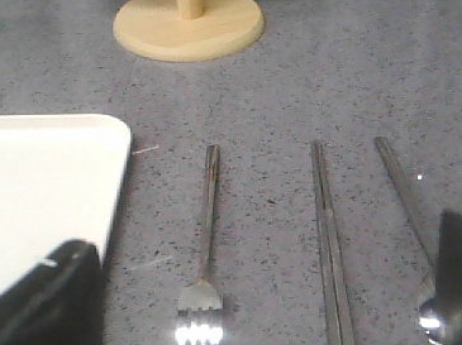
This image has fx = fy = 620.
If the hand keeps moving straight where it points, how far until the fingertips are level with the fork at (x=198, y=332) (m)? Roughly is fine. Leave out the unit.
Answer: 0.17
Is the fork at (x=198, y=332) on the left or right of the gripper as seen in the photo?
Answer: left
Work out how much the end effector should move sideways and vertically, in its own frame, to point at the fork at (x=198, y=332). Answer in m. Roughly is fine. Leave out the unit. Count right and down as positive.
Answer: -0.04, 0.16
